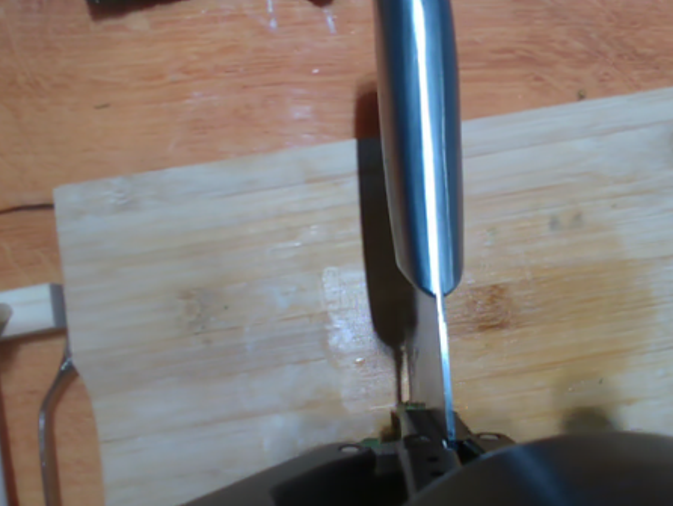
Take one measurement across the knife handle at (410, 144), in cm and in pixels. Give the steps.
True span: about 2.1 cm
Opposite edges: (383, 146), (458, 142)
Span in pixels = sqrt((458 - 383)^2 + (146 - 142)^2) = 75 px
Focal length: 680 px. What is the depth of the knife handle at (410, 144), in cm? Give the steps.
Distance from the camera = focal length * true span / span in pixels = 680 * 2.1 / 75 = 19.0 cm
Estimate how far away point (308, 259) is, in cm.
29.1
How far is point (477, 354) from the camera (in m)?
0.282
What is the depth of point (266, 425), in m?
0.284
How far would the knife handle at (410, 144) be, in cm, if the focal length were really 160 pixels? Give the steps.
Distance from the camera = focal length * true span / span in pixels = 160 * 2.1 / 75 = 4.5 cm
